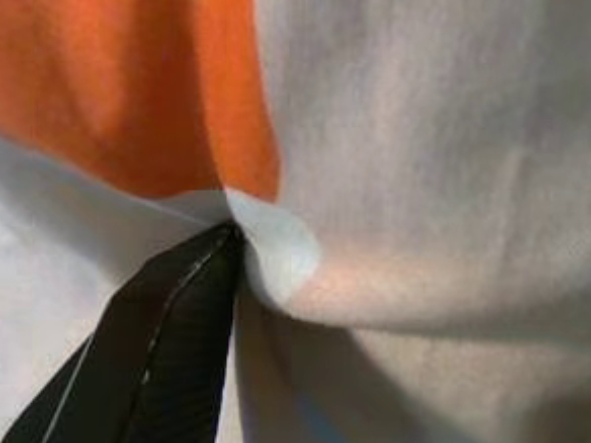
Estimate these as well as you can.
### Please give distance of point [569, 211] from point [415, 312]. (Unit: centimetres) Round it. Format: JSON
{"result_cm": 2}

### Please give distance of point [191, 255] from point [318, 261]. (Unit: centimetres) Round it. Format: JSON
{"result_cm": 2}

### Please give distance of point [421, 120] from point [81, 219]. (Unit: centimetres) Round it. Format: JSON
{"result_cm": 5}

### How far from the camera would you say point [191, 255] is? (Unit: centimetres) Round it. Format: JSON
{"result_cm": 9}

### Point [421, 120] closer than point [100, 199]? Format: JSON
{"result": true}

